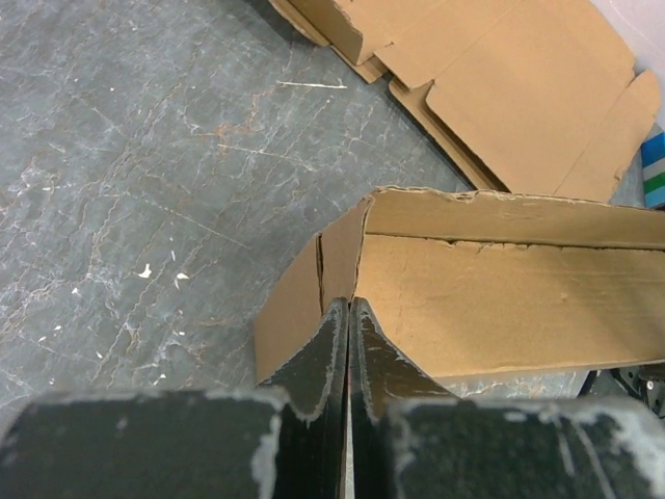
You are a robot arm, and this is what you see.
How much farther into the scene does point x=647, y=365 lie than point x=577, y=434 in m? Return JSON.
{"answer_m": 0.19}
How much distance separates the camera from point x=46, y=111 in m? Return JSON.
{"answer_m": 0.35}
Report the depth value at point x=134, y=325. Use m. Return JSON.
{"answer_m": 0.32}
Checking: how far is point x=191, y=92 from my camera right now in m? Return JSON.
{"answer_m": 0.39}
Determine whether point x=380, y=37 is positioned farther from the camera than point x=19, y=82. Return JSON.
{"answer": true}
